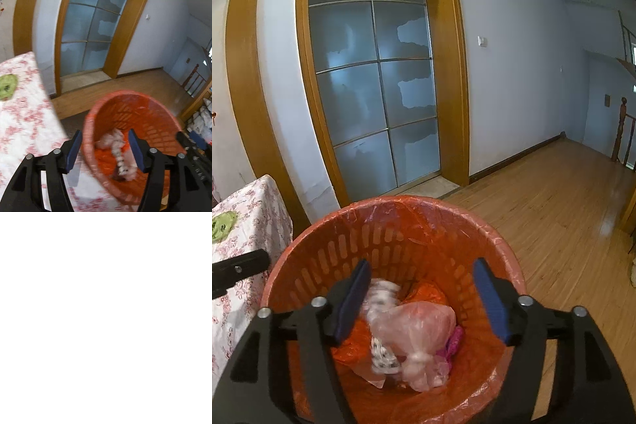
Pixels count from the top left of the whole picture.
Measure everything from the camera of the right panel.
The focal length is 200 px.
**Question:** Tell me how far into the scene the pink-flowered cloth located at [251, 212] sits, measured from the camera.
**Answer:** 288 millimetres

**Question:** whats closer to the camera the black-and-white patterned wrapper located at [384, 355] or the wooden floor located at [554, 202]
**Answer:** the black-and-white patterned wrapper

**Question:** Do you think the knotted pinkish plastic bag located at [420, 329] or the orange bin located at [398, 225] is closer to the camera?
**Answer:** the knotted pinkish plastic bag

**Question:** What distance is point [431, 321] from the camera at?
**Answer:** 247 millimetres

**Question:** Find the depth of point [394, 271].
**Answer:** 345 millimetres

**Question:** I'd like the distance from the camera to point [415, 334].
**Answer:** 234 millimetres

